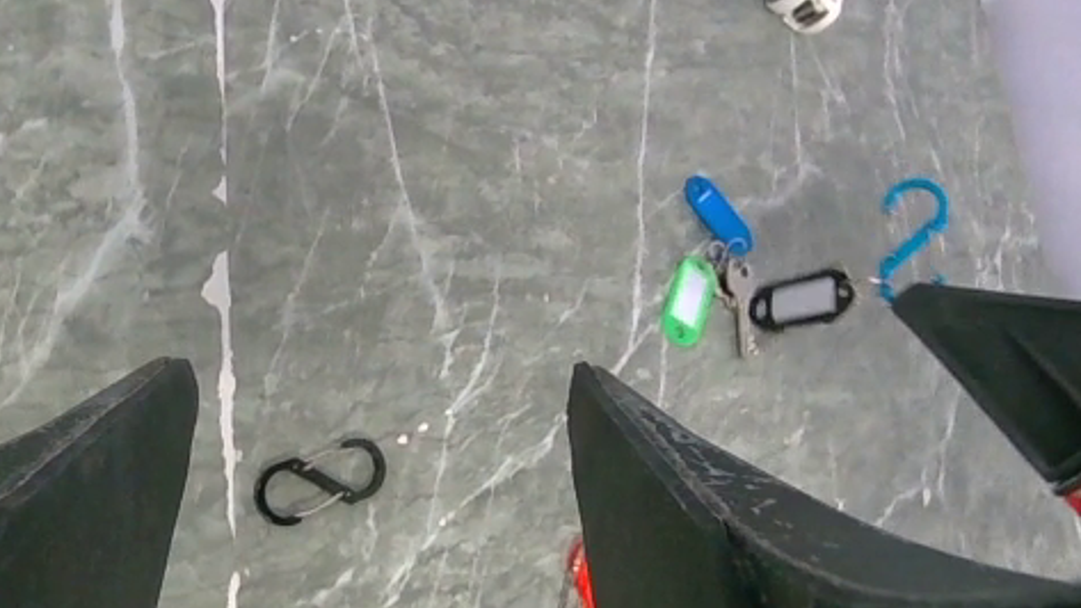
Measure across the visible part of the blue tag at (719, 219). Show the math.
Real size ≈ 4.8 cm
Endpoints: (688, 179), (746, 253)
Apparent size = √((746 − 688)² + (253 − 179)²) = 94 px
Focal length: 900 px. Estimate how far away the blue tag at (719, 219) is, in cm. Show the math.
Depth = focal length × real size ÷ apparent size = 900 × 4.8 ÷ 94 = 46.0 cm
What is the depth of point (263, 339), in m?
0.330
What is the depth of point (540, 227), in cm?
40.8
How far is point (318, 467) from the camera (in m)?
0.329
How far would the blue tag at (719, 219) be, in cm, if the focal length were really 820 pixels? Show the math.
Depth = focal length × real size ÷ apparent size = 820 × 4.8 ÷ 94 = 41.9 cm
